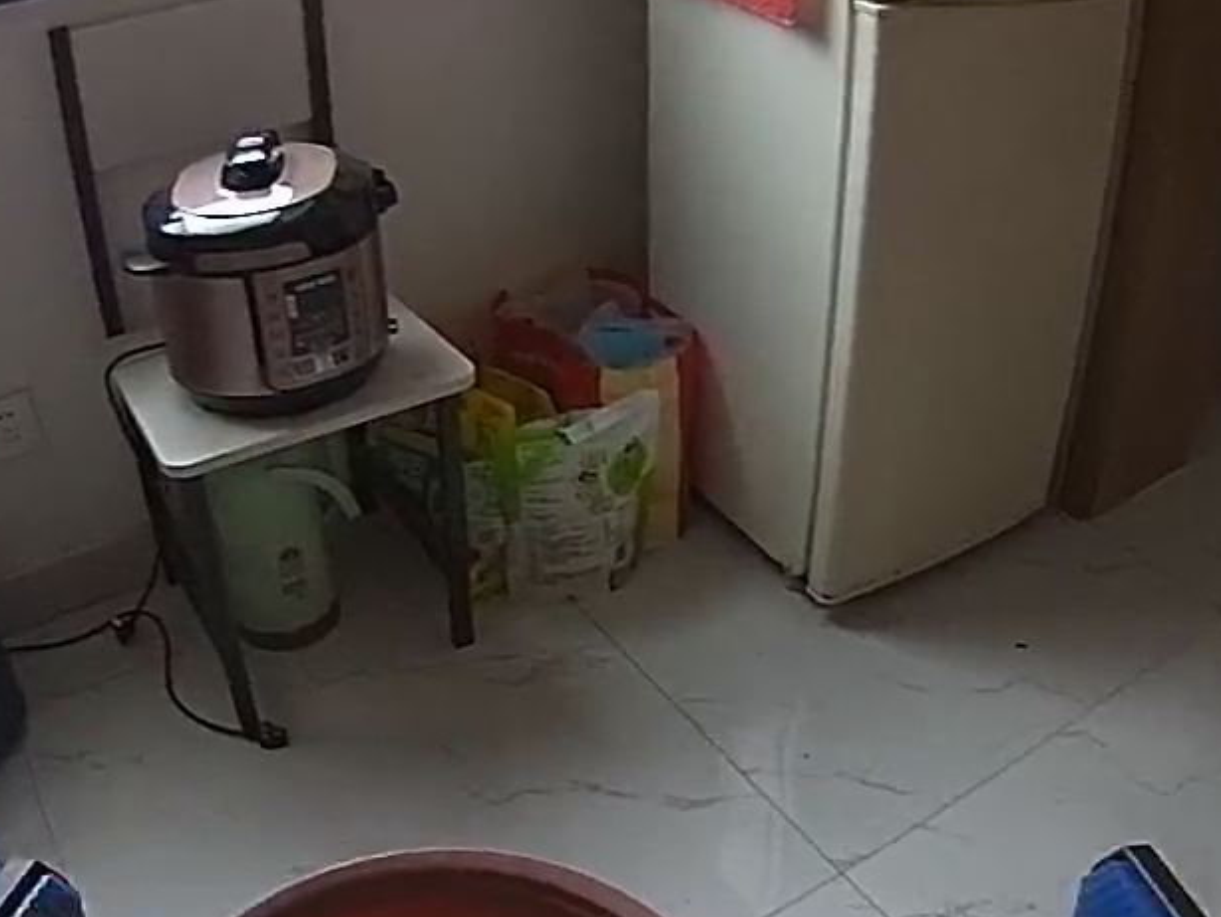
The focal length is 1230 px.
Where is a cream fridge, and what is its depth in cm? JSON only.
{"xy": [872, 189], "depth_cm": 134.7}
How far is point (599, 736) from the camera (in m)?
1.56
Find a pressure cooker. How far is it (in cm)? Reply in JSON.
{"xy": [263, 233], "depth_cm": 123.9}
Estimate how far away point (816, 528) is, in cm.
166.5
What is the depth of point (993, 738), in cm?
152.6
